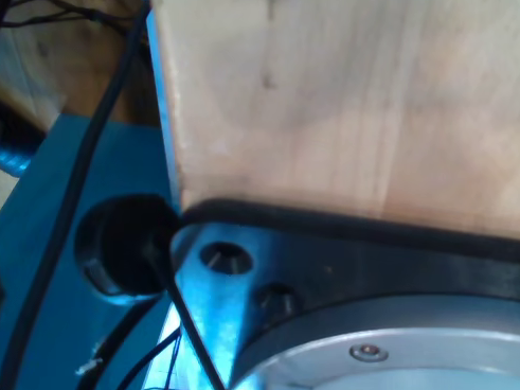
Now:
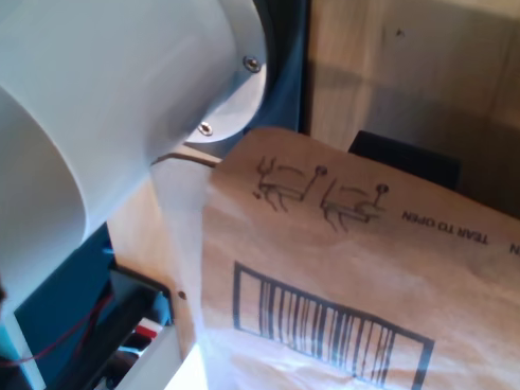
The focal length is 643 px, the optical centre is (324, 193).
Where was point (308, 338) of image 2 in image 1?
out of view
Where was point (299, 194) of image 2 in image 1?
out of view
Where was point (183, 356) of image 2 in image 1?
out of view
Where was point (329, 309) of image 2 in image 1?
out of view
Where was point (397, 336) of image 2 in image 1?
out of view
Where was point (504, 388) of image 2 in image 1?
out of view
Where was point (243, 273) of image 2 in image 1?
out of view
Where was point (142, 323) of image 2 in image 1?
out of view
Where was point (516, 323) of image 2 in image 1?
out of view
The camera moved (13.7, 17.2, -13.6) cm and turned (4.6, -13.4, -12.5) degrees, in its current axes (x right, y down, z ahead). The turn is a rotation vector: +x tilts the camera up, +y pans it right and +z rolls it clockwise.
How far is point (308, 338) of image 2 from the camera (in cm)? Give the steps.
In image 1: out of view, so can't triangulate
Estimated depth: about 23.2 cm
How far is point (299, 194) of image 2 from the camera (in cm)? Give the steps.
In image 1: out of view, so can't triangulate
Estimated depth: about 21.0 cm
